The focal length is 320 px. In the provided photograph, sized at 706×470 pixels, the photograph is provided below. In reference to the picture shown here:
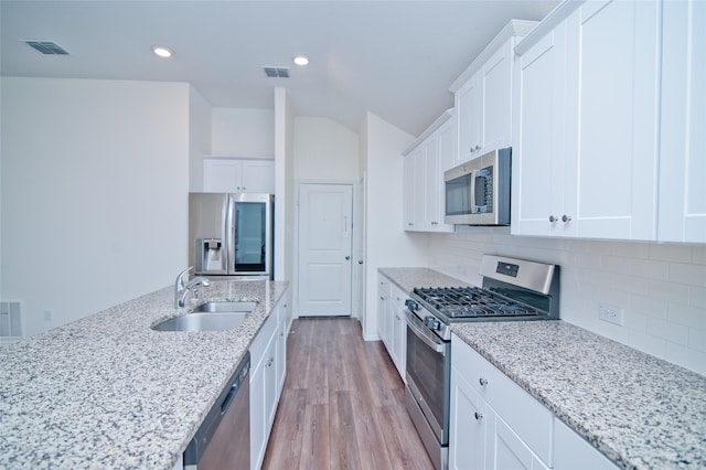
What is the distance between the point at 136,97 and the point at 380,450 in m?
4.15

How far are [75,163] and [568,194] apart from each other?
14.8ft

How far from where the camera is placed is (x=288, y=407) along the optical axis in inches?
97.4

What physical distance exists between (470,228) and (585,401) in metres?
1.26

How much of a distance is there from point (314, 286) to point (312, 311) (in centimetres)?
39

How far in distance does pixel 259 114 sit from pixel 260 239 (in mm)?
1926

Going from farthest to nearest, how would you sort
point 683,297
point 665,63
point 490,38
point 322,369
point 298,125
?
point 298,125
point 322,369
point 490,38
point 683,297
point 665,63

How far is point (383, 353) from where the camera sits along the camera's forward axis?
3541mm

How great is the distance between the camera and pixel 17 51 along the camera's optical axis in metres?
2.93

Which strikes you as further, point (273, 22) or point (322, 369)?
point (322, 369)

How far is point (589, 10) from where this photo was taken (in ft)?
3.76

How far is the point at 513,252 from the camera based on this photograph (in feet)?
7.19

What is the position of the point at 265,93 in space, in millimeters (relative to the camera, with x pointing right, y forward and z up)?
(-1051, 3816, 1699)

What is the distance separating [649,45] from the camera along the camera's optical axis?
938mm

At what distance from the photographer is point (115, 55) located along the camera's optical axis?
9.79 feet

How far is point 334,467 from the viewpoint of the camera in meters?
1.88

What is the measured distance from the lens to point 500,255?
7.64 ft

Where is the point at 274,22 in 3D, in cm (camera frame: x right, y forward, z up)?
(-61, 248, 165)

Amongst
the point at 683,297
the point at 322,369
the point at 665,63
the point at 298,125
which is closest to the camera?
the point at 665,63

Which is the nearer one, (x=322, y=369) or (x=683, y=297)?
(x=683, y=297)

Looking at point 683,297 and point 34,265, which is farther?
point 34,265

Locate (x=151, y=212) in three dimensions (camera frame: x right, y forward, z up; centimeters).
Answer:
(-224, 354, 25)

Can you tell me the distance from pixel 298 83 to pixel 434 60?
168 centimetres
